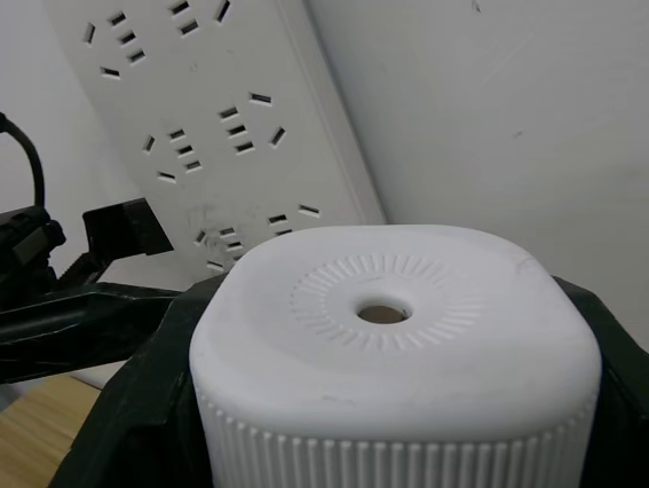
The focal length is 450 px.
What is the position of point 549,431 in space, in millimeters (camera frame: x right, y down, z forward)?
(29, 24, 57)

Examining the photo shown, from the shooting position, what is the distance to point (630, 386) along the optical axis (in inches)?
2.38

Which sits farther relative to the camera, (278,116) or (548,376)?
(278,116)

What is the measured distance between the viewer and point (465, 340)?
6.2cm

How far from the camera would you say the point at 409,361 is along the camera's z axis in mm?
60

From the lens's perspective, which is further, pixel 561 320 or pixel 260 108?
pixel 260 108

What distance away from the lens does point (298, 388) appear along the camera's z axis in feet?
0.189

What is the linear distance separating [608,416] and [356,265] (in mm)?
46

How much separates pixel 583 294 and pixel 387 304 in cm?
3.4

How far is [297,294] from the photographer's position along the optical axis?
0.243 ft

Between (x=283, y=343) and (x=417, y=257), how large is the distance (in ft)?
0.112

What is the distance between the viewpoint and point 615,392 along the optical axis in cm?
6.1

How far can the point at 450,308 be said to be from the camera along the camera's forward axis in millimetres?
69

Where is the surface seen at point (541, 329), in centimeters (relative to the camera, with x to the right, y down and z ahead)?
(3.1, 1.2, 6.2)

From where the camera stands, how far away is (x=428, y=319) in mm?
68

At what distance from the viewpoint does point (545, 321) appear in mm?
64

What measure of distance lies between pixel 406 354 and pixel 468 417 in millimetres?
11

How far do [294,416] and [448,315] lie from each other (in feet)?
0.090

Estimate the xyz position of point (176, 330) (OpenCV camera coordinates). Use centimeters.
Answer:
(-2.3, 1.4, 7.1)

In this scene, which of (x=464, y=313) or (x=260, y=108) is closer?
(x=464, y=313)
